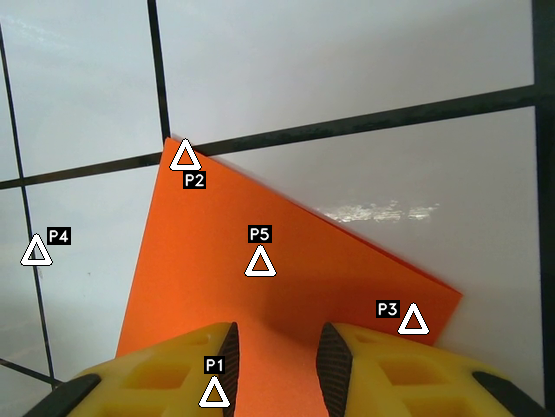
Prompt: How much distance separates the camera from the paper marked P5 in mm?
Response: 100 mm.

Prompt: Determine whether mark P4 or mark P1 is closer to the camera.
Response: Mark P1.

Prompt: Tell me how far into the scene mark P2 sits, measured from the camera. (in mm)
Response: 110 mm.

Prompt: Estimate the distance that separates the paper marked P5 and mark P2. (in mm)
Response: 42 mm.

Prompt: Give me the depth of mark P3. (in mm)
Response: 81 mm.

